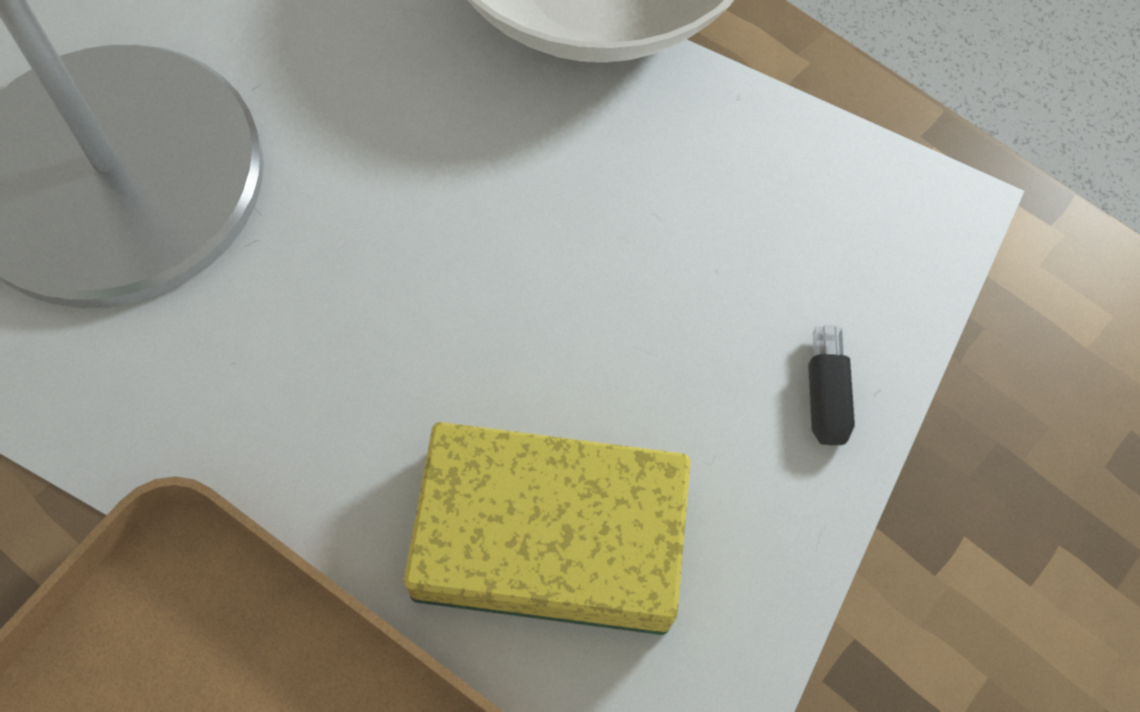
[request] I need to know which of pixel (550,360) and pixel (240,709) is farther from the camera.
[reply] Pixel (550,360)
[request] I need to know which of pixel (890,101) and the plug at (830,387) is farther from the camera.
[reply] Pixel (890,101)
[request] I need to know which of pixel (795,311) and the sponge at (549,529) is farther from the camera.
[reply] Pixel (795,311)
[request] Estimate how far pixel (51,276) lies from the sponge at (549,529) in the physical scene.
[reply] 24.5 centimeters
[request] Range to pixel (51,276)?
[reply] 49.5 centimeters
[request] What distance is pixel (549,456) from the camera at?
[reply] 45.4 centimeters
